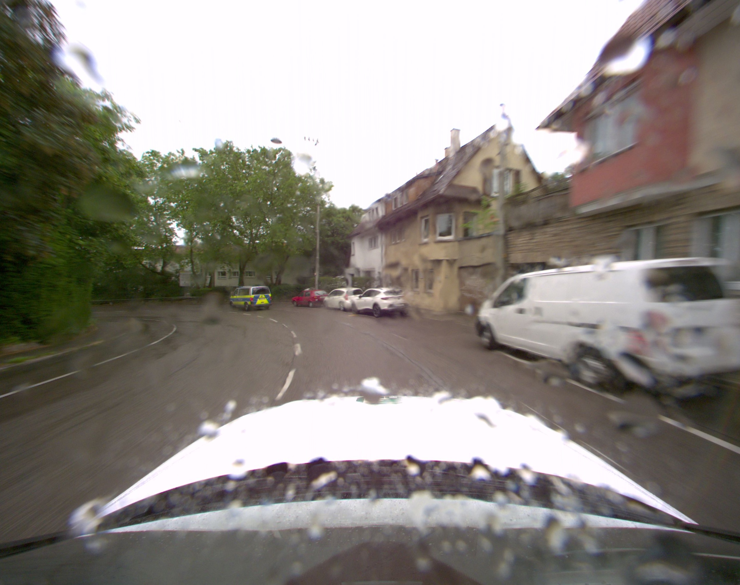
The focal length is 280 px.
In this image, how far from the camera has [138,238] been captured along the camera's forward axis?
15866 millimetres

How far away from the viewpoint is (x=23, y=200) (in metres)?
6.74

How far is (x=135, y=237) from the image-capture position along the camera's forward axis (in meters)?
15.8

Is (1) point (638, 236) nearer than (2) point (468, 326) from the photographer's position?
Yes

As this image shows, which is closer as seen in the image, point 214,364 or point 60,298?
point 214,364

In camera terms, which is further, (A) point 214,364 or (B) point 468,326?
(B) point 468,326

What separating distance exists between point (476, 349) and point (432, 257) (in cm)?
869

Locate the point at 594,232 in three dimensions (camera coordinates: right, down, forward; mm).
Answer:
(6366, -1683, 8038)

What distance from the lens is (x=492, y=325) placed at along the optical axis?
6.49 m

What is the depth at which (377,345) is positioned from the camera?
767cm

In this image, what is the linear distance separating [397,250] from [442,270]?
19.2 feet

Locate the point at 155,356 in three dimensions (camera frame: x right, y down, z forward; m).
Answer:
(-5.92, 1.73, 7.47)

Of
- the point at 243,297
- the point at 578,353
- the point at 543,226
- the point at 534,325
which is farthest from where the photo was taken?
the point at 243,297

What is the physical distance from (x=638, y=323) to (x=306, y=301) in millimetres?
21118

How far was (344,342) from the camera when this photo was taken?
27.2ft

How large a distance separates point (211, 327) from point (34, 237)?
315 inches

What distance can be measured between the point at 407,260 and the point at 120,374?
1522 centimetres

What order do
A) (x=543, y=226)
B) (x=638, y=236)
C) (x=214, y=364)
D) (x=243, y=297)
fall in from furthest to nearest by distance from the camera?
1. (x=243, y=297)
2. (x=543, y=226)
3. (x=638, y=236)
4. (x=214, y=364)

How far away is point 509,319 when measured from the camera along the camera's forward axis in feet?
19.3

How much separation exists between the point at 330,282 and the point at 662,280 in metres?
23.1

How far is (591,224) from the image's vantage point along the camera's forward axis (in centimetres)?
815

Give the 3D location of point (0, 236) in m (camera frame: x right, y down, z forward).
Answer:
(-10.66, -1.54, 7.88)

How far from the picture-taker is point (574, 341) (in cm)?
446
